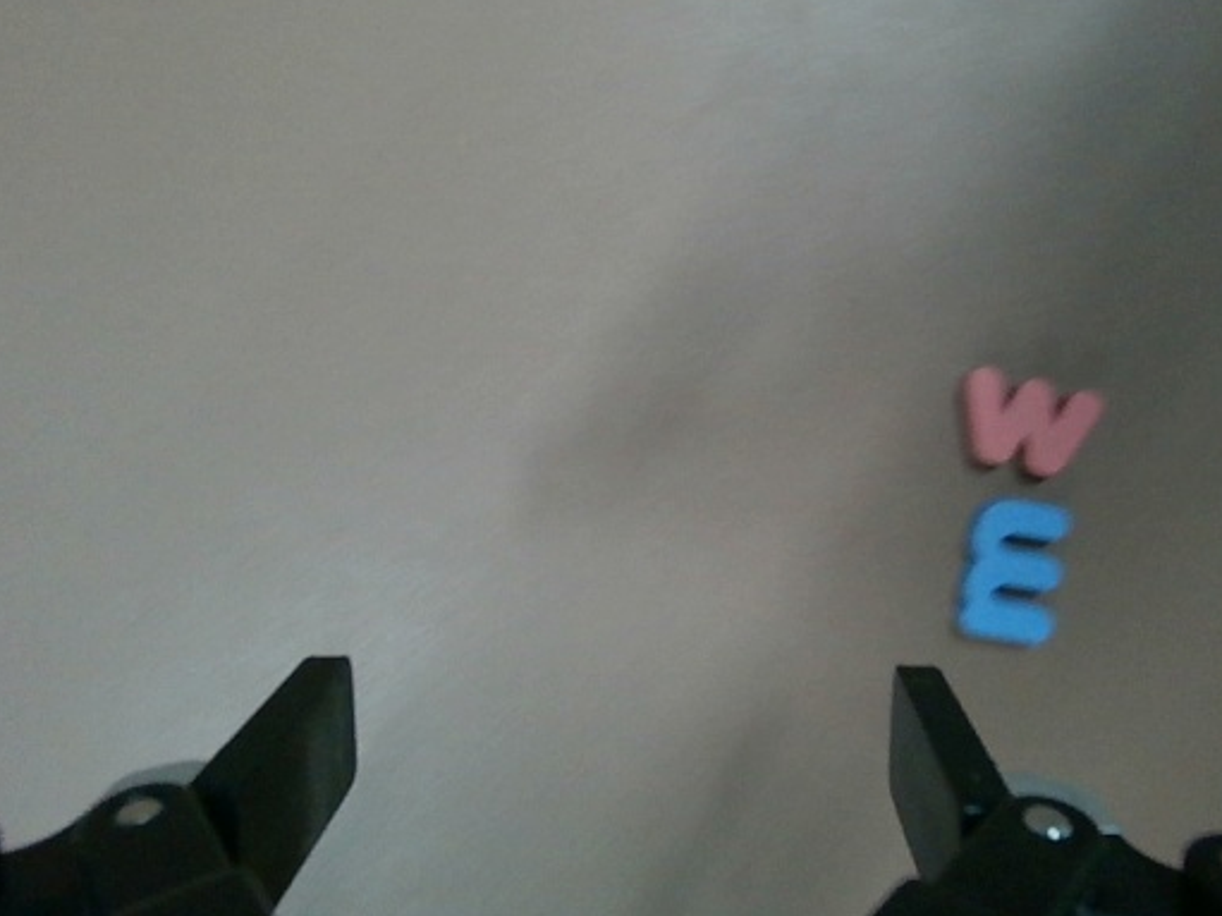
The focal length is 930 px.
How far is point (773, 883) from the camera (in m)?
0.252
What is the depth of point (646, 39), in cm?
25.3
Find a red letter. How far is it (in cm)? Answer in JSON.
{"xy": [1024, 422], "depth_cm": 24.5}
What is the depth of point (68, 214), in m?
0.252
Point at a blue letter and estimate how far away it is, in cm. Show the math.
Location: (1015, 577)
Endpoints: (1000, 641), (1024, 500)
Apparent size = √((1024 − 1000)² + (641 − 500)²) = 143 px
True size ≈ 3.8 cm
Distance = focal length × true size / apparent size = 930 × 3.8 / 143 = 24.7 cm
